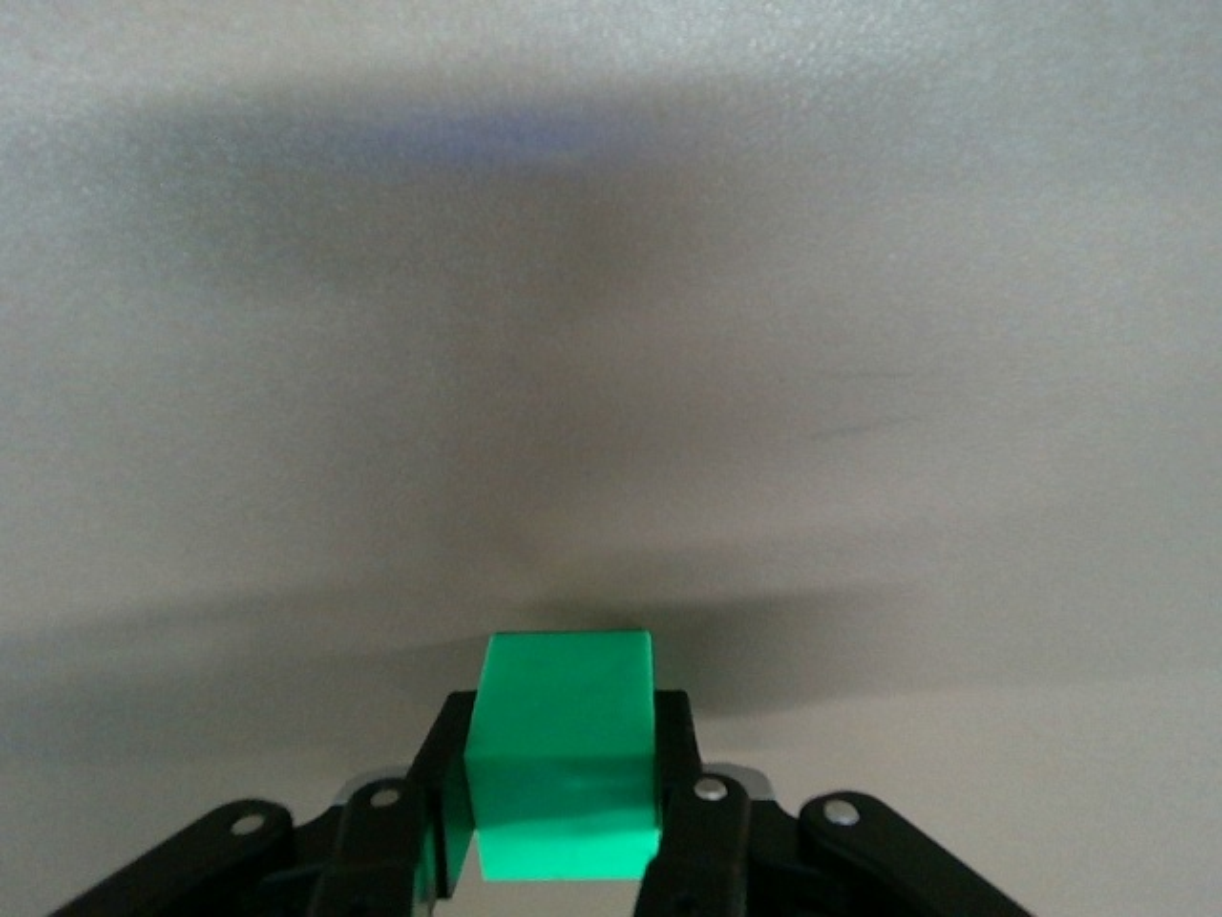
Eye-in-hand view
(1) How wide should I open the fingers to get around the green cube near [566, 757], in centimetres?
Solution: about 3 centimetres
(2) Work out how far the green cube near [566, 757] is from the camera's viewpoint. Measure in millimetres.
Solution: about 130 millimetres
